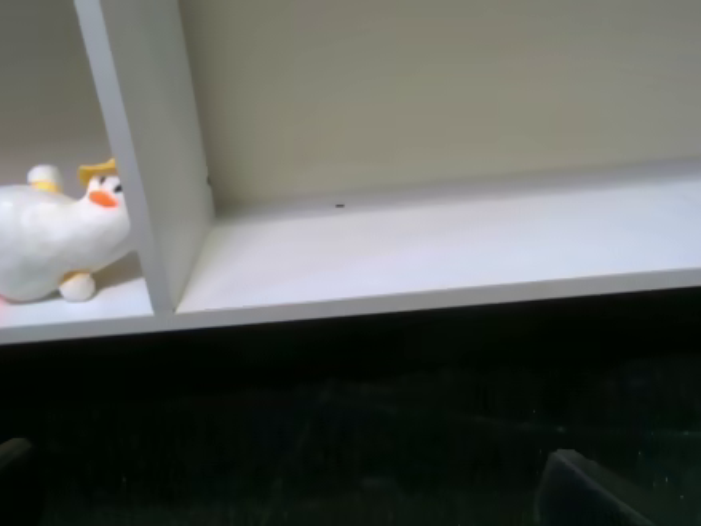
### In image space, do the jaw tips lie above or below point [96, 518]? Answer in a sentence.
In the picture, the jaw tips are above point [96, 518].

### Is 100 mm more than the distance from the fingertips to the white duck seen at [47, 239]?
no

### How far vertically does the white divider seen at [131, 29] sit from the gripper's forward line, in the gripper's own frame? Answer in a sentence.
You need 66 mm up.

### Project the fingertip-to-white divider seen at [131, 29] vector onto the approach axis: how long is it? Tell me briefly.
238 mm forward.

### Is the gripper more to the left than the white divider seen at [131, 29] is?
no

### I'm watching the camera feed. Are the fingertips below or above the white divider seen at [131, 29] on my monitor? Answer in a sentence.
The fingertips appear below the white divider seen at [131, 29] in the image.

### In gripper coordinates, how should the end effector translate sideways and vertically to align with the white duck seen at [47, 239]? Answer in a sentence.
It's 153 mm left and 48 mm down.

